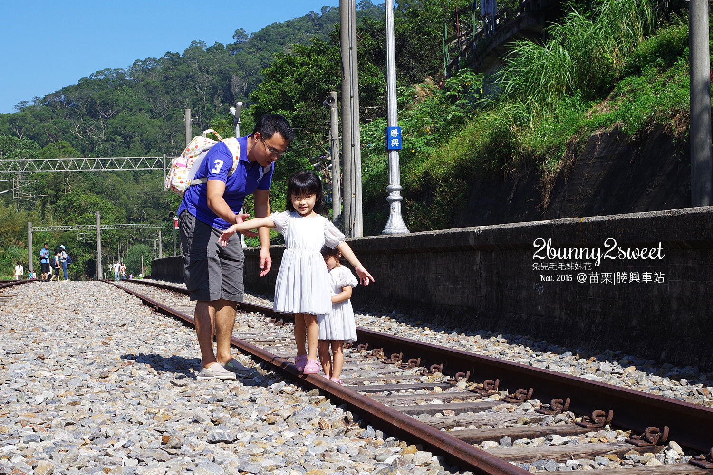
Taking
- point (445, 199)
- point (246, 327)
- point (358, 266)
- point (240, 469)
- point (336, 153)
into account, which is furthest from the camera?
point (336, 153)

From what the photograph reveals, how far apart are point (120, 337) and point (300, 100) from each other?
3153cm

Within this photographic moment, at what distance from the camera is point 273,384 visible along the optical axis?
15.7ft

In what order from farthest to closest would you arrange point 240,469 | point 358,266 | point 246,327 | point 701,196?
point 246,327, point 701,196, point 358,266, point 240,469

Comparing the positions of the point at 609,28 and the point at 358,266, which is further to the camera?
the point at 609,28

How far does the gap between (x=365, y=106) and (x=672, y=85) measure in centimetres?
2776

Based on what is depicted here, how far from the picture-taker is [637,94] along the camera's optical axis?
11.9m

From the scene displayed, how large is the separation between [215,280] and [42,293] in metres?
17.0

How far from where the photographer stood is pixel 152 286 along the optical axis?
74.3 ft

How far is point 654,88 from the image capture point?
38.5 feet

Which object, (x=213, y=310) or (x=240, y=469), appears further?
(x=213, y=310)

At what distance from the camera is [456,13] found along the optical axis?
35.7 m

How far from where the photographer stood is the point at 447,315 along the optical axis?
27.2ft

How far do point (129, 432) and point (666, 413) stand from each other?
2615mm

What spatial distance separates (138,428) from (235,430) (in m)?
0.50

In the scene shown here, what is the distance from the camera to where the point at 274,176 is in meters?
42.6

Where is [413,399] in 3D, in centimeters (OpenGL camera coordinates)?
(34, -98, -425)

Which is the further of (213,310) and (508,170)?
(508,170)

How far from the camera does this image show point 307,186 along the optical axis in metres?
4.48

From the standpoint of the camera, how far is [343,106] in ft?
51.9

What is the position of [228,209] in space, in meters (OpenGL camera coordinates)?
(-0.84, 0.19, -4.61)

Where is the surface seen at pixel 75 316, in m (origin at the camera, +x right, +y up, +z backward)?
(-4.58, -1.29, -11.45)

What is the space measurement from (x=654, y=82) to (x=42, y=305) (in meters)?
12.5
